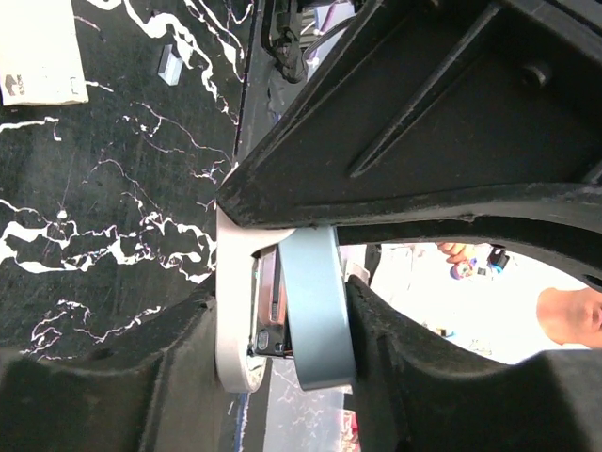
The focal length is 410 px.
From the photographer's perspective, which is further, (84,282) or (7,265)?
(84,282)

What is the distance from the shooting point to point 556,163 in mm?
91

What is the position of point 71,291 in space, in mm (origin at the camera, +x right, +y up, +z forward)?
(-111, -32, 194)

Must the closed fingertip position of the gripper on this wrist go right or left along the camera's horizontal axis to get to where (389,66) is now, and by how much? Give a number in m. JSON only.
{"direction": "right", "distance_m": 0.027}

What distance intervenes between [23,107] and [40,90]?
0.067 feet

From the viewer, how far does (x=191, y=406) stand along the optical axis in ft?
0.281

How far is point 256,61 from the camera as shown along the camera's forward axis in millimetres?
364

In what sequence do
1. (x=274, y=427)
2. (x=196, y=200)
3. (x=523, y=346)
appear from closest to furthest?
1. (x=196, y=200)
2. (x=274, y=427)
3. (x=523, y=346)

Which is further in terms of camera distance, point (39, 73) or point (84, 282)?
point (84, 282)

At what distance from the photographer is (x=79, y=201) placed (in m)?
0.196

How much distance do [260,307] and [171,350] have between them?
0.151ft

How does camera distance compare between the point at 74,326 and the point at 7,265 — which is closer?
the point at 7,265

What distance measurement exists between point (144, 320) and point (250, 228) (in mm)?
166

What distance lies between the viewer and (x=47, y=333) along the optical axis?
18.2cm

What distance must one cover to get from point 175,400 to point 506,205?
79mm

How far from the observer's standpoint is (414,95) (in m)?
0.093

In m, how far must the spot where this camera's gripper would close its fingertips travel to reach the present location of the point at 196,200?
0.160

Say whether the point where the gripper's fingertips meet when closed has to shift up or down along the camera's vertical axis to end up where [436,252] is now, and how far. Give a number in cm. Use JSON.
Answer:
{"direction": "down", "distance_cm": 6.0}

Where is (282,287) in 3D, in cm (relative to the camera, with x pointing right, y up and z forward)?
(-0.5, -1.8, 12.0)

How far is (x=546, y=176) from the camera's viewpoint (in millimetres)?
91

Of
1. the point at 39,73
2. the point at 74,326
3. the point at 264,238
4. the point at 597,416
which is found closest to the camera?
the point at 597,416

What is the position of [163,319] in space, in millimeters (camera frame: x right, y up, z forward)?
(-33, -22, 97)

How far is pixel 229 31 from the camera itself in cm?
32.1

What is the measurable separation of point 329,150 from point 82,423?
78 millimetres

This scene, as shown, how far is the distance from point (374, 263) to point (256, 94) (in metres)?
0.755

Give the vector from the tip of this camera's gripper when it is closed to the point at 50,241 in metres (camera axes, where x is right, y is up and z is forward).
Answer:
(-0.110, 0.012, 0.033)

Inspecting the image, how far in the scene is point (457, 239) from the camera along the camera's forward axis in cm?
13.6
